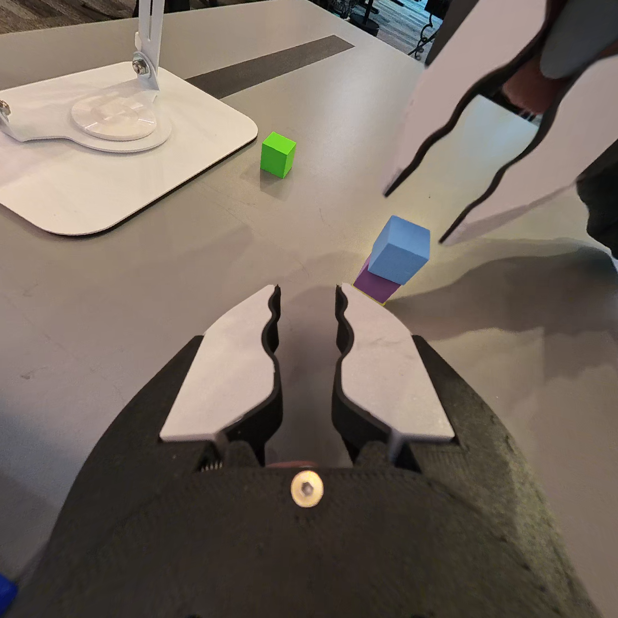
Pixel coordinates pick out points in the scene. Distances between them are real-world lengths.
Going straight from the spot at <45, 111> to the spot at <357, 44> covers 56.1 centimeters.
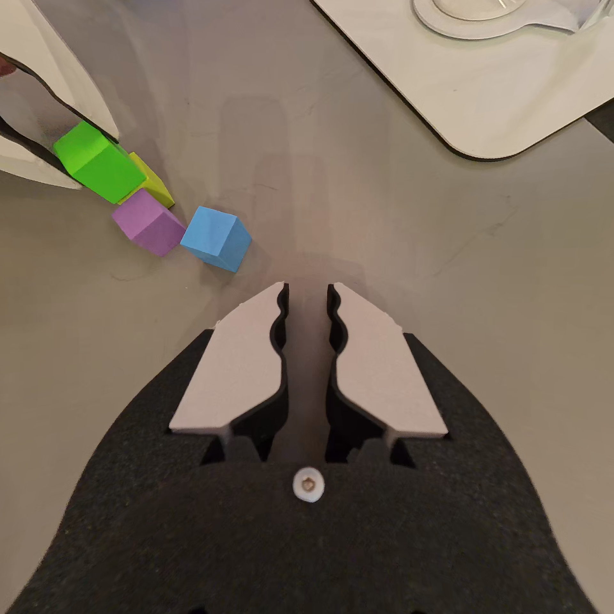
Going straight from the spot at <170, 215> to the spot at <514, 50> covers 24.0 centimeters.
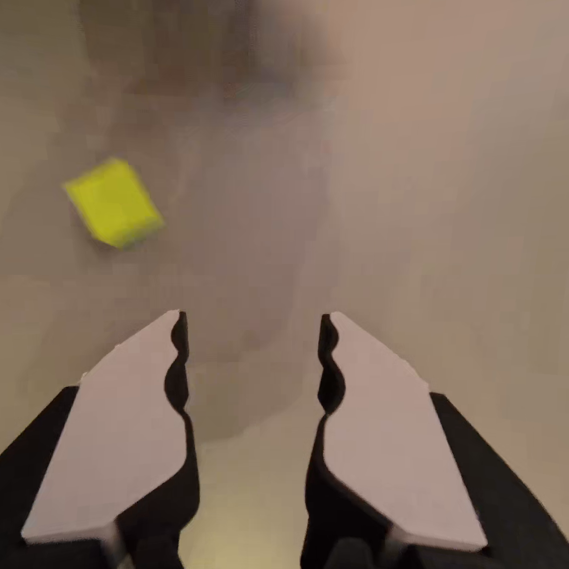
Going straight from the spot at <345, 484> to the spot at <293, 359> covers 13.5 centimeters.
